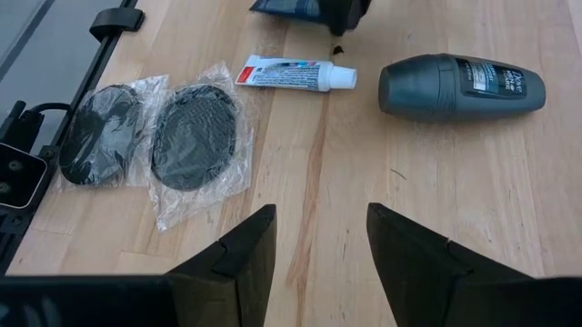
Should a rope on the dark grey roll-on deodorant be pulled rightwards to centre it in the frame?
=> No
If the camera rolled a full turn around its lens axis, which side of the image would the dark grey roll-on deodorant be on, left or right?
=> Right
